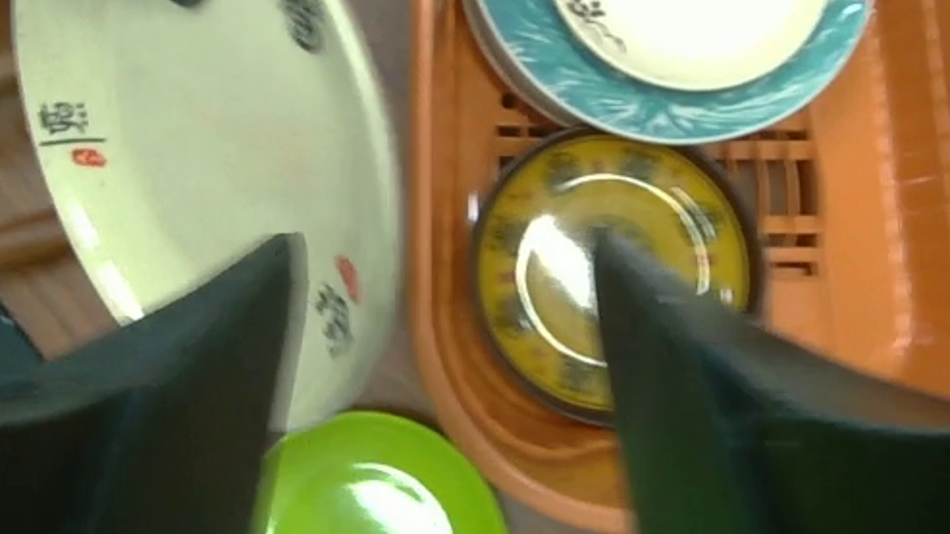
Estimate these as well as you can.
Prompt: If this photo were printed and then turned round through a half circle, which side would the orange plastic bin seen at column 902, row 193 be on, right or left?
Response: left

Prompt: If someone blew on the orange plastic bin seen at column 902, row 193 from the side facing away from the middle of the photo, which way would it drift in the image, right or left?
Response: left

